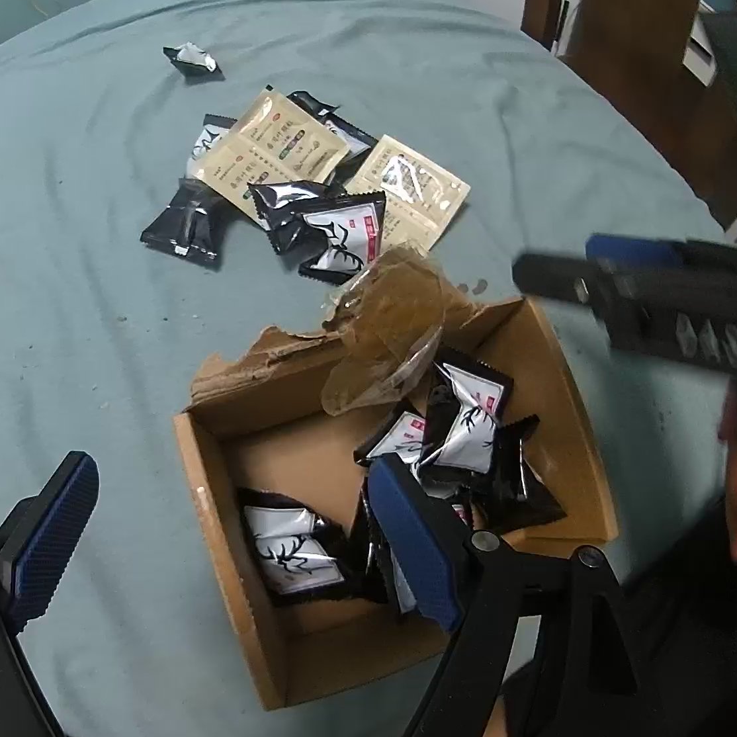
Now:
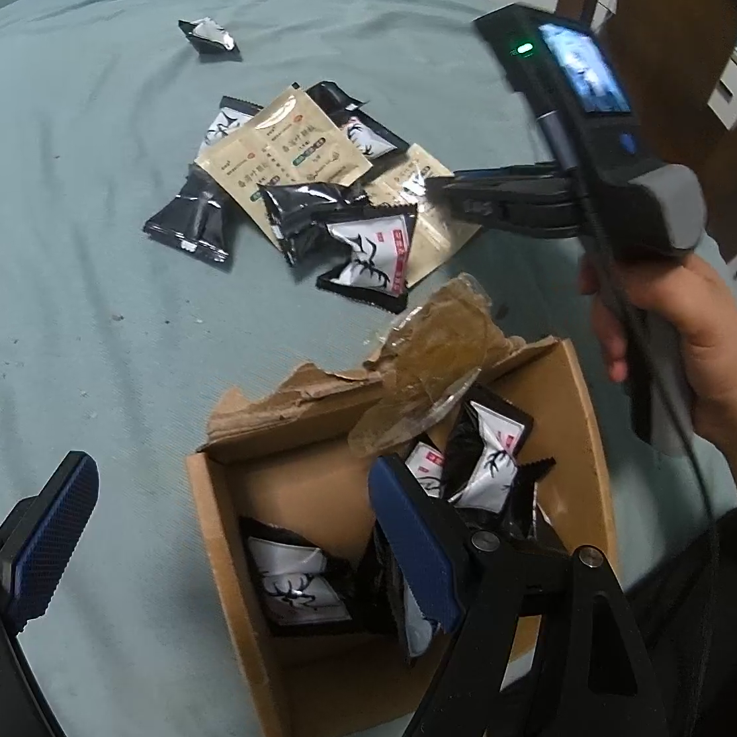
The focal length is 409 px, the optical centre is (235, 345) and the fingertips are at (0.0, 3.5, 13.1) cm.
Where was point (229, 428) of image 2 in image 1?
[209, 389]
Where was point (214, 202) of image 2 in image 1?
[201, 209]
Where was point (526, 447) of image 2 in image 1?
[509, 408]
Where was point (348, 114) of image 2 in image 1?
[322, 119]
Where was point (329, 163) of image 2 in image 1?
[311, 152]
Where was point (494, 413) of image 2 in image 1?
[471, 375]
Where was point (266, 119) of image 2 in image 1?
[249, 122]
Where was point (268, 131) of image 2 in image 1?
[252, 133]
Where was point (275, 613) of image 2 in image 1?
[274, 581]
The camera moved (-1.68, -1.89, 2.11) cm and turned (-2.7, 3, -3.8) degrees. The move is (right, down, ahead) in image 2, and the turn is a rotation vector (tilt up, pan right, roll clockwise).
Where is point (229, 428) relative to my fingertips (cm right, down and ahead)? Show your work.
Match in image 1: (209, 389)
Lens distortion: small
Corrected for the turn = (209, 389) rotated by (2.7, -3, 3.8) degrees = (185, 367)
Parallax in y = 367 − 428 = -61 px
Pixels from centre = 367 − 345 = 22 px
Depth = (focal length × move down − pixels from centre × move ahead) ÷ parallax = (409 × (-1.89) − 22 × 2.11) ÷ (-61) = (-773.01 − 46.42) ÷ (-61) = -819.43 ÷ (-61) = 13.4 cm
Right of the camera = (x − centre x) × depth ÷ focal length = (229 − 235) × 13.4 ÷ 409 = -0.2 cm
Down from the camera = (y − centre y) × depth ÷ focal length = (428 − 345) × 13.4 ÷ 409 = 2.7 cm
Offset = (right, down, depth) − fingertips = (-0.2, 2.7, 13.4) − (0.0, 3.5, 13.1) = (-0.2, -0.8, 0.3) cm
Between the fingers? maybe
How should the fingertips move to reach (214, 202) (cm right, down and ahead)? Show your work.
Match in image 1: (201, 209)
Lens distortion: small
Corrected for the turn = (201, 209) rotated by (2.7, -3, 3.8) degrees = (189, 184)
Parallax in x = 189 − 214 = -25 px
Pixels from centre = 189 − 235 = -46 px
Depth = (focal length × move right − pixels from centre × move ahead) ÷ parallax = (409 × (-1.68) − (-46) × 2.11) ÷ (-25) = (-687.12 − (-97.06)) ÷ (-25) = -590.06 ÷ (-25) = 23.6 cm
Right of the camera ≈ -1.3 cm
Down from the camera ≈ -8.7 cm
Offset = (right, down, depth) − fingertips = (-1.3, -8.7, 23.6) − (0.0, 3.5, 13.1) = (-1.3, -12.2, 10.5) cm
Between the fingers? no
